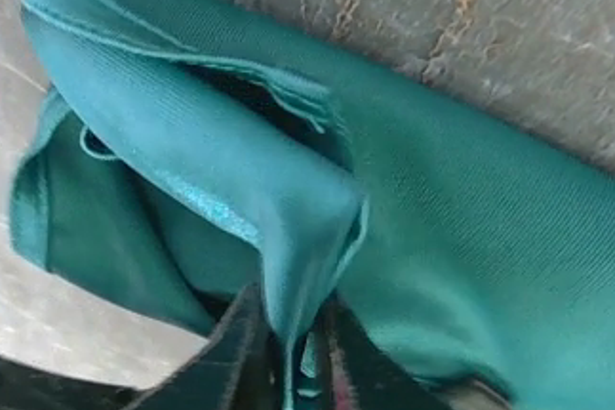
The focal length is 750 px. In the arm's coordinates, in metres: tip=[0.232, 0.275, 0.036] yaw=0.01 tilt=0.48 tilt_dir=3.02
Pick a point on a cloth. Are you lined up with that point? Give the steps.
Cloth: pixel (216, 147)
Where the gripper would land: (344, 219)
Gap right in the image ~ -0.015 m
Gap up in the image ~ 0.035 m
Image right, in the arm's axes = (cos(yaw), sin(yaw)) = (cos(0.01), sin(0.01)) = (1.000, 0.010)
Image up, in the arm's axes = (-sin(yaw), cos(yaw)) = (-0.010, 1.000)
Move = gap right * image right + gap up * image up = -0.015 * (1.000, 0.010) + 0.035 * (-0.010, 1.000) = (-0.015, 0.035) m
New position = tip + move = (0.232, 0.275) + (-0.015, 0.035) = (0.217, 0.310) m
Distance to move = sqrt((-0.015)**2 + 0.035**2) = 0.038 m
Lined up (within 0.02 m)? 0.038 >= 0.02, so no
